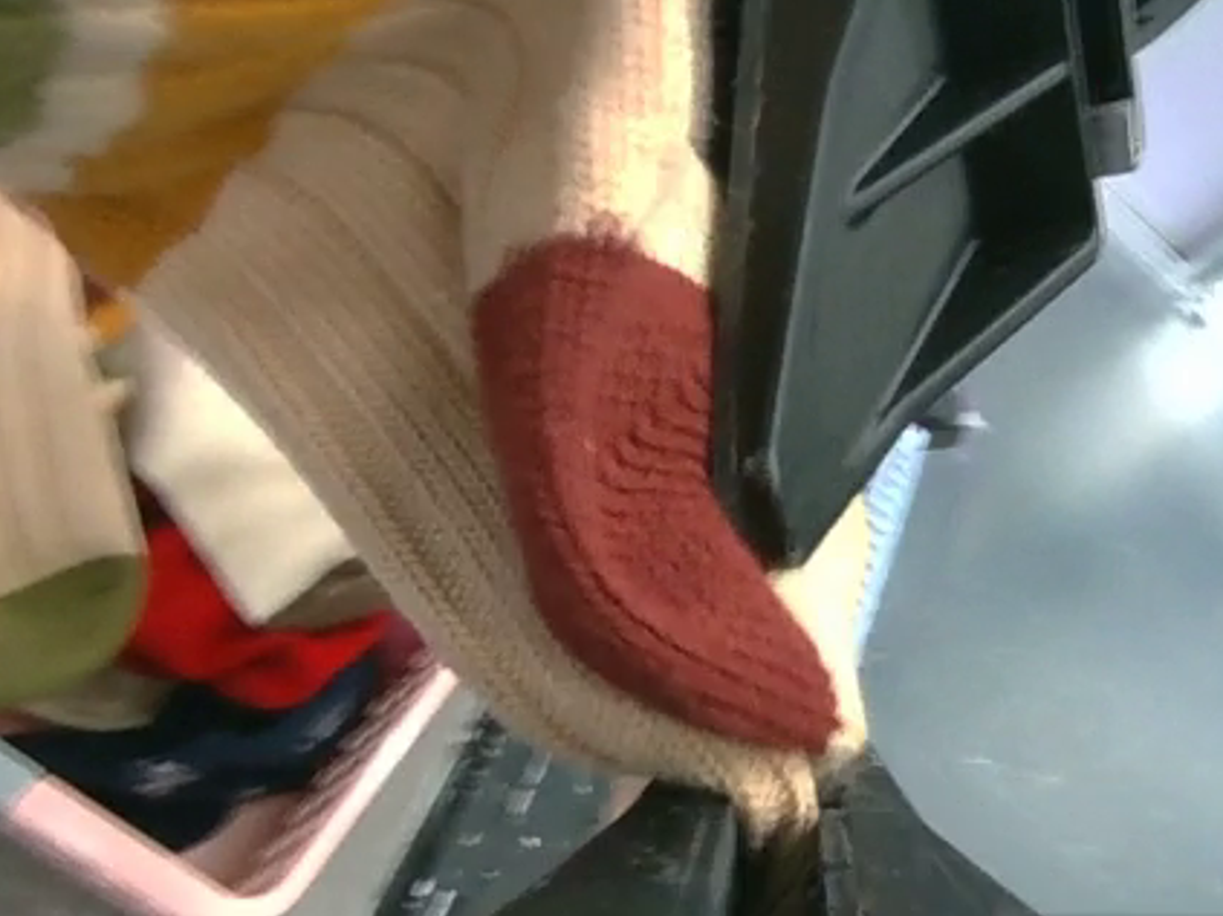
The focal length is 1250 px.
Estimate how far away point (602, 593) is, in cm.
10.9
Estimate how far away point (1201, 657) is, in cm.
71.9
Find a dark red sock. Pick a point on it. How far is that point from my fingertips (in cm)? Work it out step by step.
Where the fingertips would meet: at (773, 733), depth ≈ 14.9 cm
Dark red sock: at (654, 596), depth ≈ 11.2 cm
Ahead = object depth − fingertip depth = 11.2 − 14.9 = -3.7 cm
Right of the fingertips ≈ -1.0 cm
Down from the fingertips ≈ -1.7 cm
Straight-line distance = √(ahead² + right² + down²) = √((-3.7)² + (-1.0)² + (-1.7)²) = 4.2 cm
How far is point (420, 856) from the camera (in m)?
0.419
